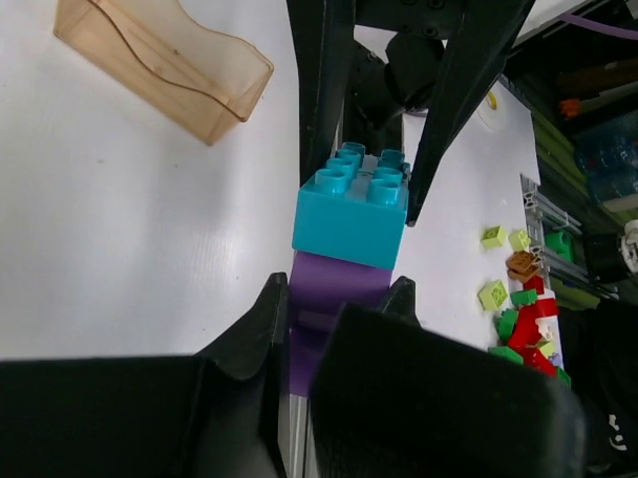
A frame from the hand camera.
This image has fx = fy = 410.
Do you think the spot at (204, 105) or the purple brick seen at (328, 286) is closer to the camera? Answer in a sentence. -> The purple brick seen at (328, 286) sits closer.
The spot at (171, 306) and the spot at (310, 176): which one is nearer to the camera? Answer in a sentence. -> It's the spot at (310, 176).
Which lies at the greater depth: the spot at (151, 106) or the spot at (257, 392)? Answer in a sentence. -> The spot at (151, 106) is the more distant one.
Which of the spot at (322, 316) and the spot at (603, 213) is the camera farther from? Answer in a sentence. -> I'd go with the spot at (603, 213).
